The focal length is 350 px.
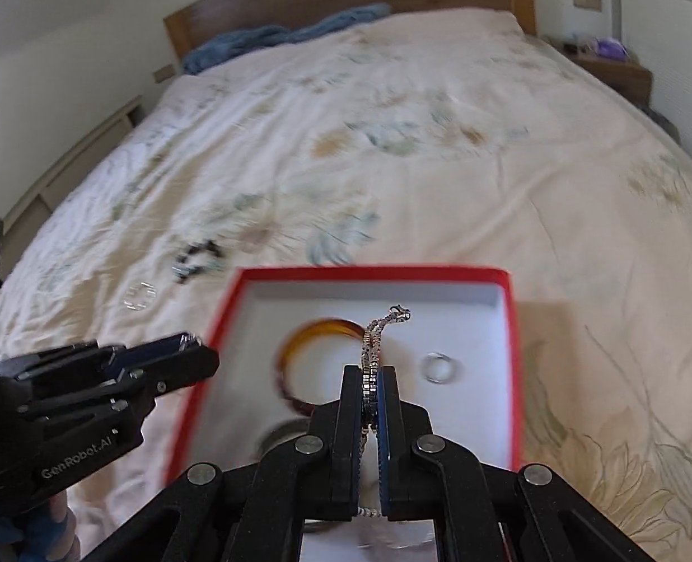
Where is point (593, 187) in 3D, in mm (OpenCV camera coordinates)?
(248, -97, 276)

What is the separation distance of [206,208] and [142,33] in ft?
6.48

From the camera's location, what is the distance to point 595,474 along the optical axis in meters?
0.14

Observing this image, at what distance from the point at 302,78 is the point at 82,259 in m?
0.71

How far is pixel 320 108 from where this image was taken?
1.983 feet

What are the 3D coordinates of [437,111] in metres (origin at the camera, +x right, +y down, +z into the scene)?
(0.140, -0.268, 0.485)

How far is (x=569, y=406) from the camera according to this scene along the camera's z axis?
0.569 ft

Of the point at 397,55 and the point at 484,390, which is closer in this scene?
the point at 484,390

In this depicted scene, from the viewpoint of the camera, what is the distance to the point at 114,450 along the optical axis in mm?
93

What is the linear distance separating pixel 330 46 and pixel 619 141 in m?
1.00

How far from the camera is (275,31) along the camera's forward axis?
4.014 feet

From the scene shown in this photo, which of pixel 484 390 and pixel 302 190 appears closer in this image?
pixel 484 390

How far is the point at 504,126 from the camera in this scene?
0.41 metres

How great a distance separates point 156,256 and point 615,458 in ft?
1.69

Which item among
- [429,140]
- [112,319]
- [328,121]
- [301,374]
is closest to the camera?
[301,374]

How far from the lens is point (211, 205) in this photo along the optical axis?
1.474 feet

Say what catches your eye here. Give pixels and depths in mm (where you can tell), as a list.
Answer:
- dark bead bracelet [199, 260]
- small silver ring [440, 369]
- amber bangle [299, 340]
- silver chain [375, 337]
- nightstand [611, 62]: 922 mm
- clear bracelet [138, 296]

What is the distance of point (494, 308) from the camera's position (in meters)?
0.23
